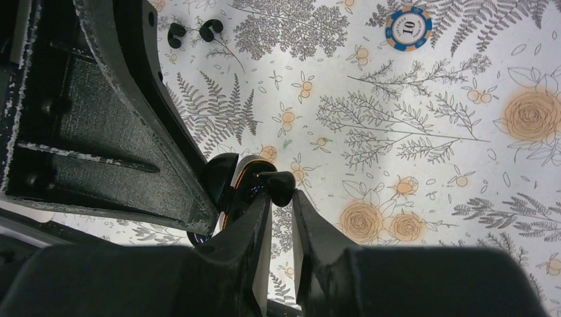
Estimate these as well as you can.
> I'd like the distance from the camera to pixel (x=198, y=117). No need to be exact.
Measured from the camera, pixel (x=198, y=117) is 32 cm away.
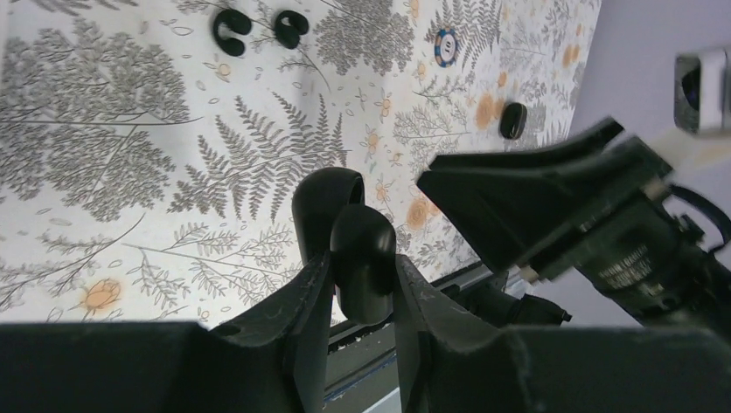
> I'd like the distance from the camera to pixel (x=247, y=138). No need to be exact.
Measured from the camera, pixel (x=247, y=138) is 27 cm away.
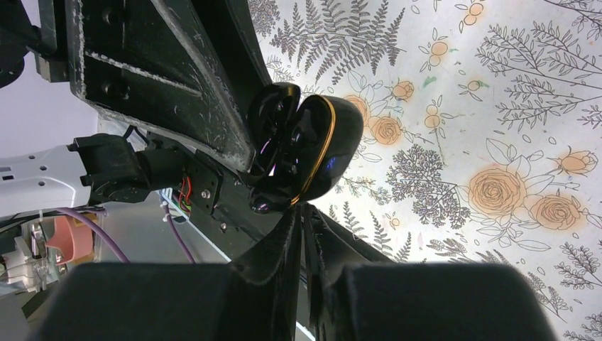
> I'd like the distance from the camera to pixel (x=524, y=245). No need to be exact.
Measured from the camera, pixel (x=524, y=245) is 24 cm away.
